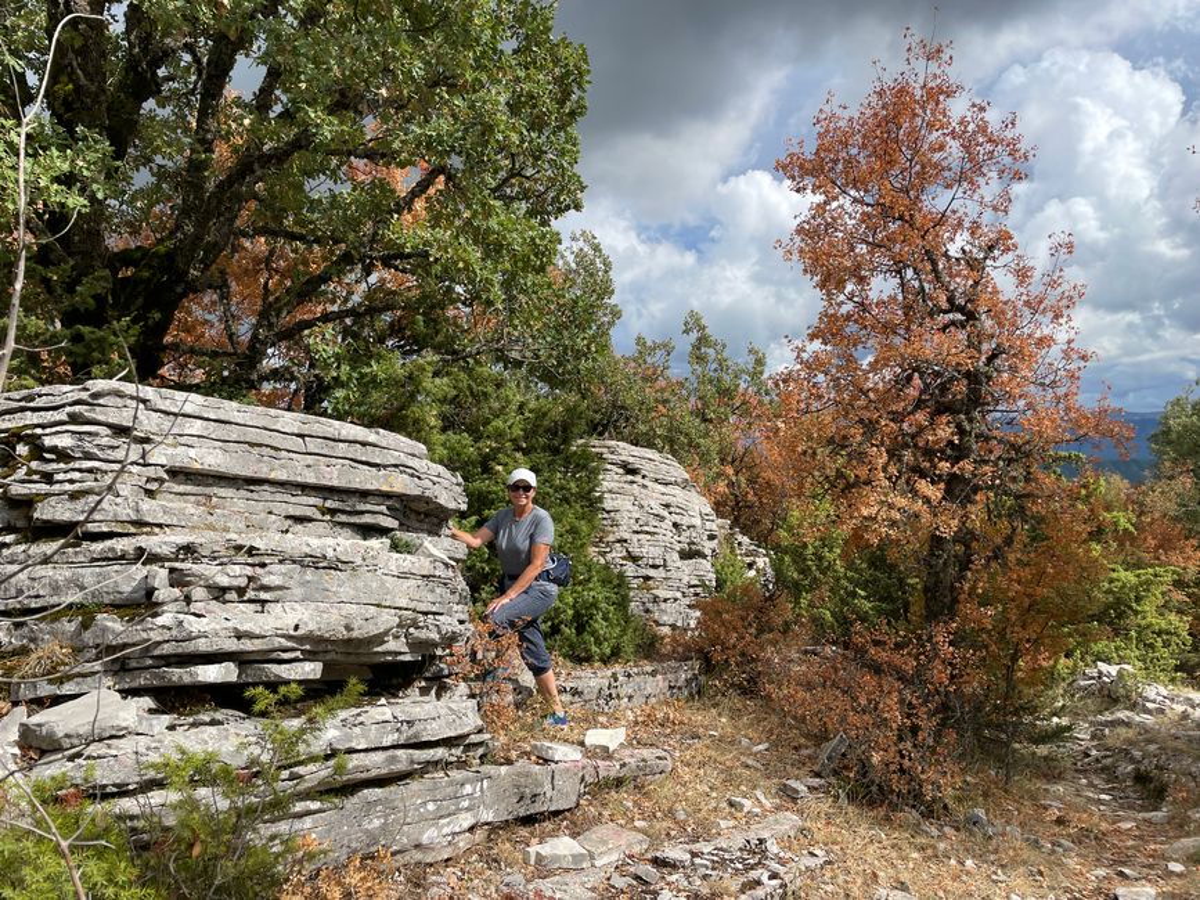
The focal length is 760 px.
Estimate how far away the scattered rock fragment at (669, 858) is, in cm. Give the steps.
Edges: (651, 860), (691, 855)
Real size ≈ 31.4 cm
Size in pixels = √((691 − 651)² + (860 − 855)²) = 40 px
Distance = focal length × real size ÷ size in pixels = 760 × 31.4 ÷ 40 = 596.6 cm
